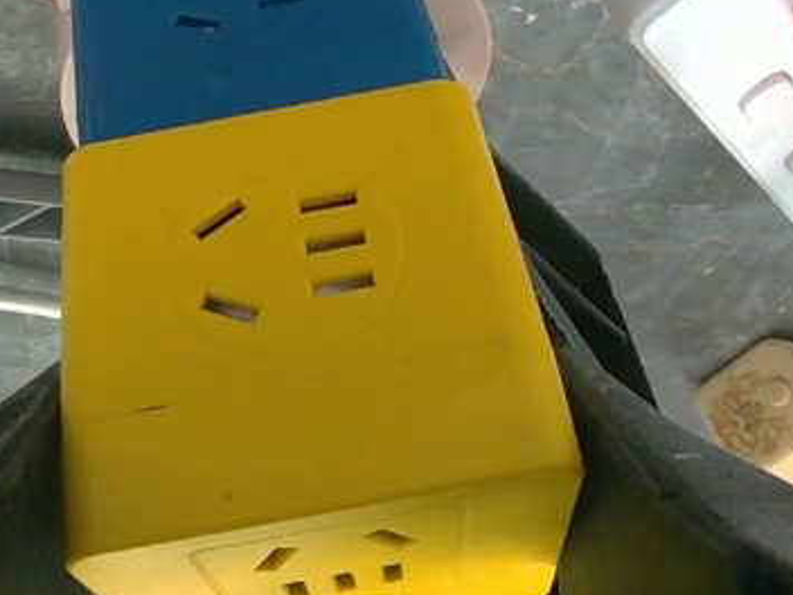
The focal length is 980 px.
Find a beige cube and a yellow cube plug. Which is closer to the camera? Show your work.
Beige cube: pixel (787, 409), depth ~ 46.2 cm
Yellow cube plug: pixel (269, 267), depth ~ 12.4 cm
Comparison: 12.4 < 46.2
Answer: yellow cube plug
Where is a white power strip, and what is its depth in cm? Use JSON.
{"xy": [764, 86], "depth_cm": 27.7}
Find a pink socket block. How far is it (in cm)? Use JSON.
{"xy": [469, 7], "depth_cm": 21.0}
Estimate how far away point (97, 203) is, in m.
0.13
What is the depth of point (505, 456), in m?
0.11
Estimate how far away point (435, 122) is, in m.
0.13
